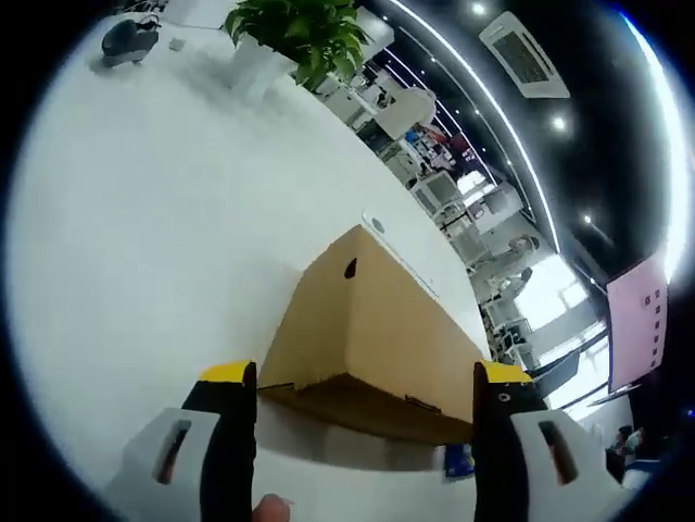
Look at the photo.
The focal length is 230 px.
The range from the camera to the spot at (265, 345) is 0.18 m.
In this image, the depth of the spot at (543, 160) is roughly 2.79 m.
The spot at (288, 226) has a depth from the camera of 0.28 m.
